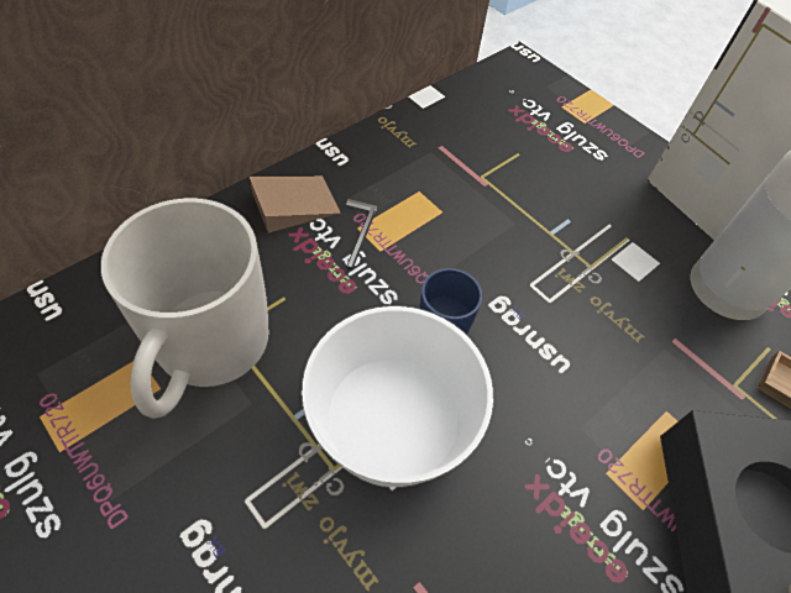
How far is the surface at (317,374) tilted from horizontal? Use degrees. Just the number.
78
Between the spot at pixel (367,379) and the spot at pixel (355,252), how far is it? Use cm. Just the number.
10.8
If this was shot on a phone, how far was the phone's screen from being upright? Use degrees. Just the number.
56
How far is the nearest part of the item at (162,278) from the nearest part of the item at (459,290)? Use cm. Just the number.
10.5
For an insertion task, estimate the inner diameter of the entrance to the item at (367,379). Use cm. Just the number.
10.7
